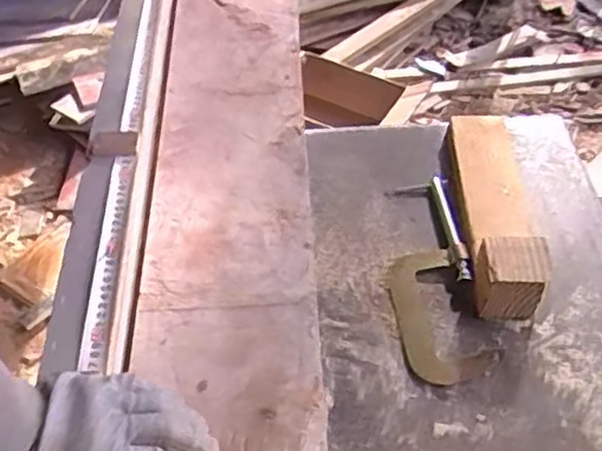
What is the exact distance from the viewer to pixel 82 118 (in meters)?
1.792

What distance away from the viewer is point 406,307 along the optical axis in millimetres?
693

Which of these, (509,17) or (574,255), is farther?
(509,17)

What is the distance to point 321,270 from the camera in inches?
28.91

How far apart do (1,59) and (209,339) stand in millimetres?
1624

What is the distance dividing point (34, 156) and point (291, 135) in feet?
4.112

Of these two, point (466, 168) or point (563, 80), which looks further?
point (563, 80)

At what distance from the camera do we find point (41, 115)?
1930 millimetres

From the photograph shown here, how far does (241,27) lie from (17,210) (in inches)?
40.85

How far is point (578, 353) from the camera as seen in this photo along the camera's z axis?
65.0cm

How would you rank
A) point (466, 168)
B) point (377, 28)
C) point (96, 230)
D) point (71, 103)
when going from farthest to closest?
point (377, 28)
point (71, 103)
point (466, 168)
point (96, 230)

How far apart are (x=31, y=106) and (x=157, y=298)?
4.687ft

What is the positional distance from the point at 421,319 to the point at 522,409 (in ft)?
0.407

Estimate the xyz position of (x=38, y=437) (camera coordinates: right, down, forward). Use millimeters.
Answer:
(-187, 151, 502)

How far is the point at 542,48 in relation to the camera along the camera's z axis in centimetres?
201.3

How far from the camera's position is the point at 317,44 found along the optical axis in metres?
2.110

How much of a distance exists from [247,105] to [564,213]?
0.401m

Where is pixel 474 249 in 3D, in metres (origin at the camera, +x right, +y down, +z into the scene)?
(0.178, 0.025, 0.716)

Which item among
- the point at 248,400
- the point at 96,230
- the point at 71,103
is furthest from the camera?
the point at 71,103

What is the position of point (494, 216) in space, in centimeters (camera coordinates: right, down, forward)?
(20.4, -0.9, 73.8)

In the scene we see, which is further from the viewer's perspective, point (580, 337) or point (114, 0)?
point (114, 0)

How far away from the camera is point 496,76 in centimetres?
192.3

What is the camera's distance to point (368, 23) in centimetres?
202.9
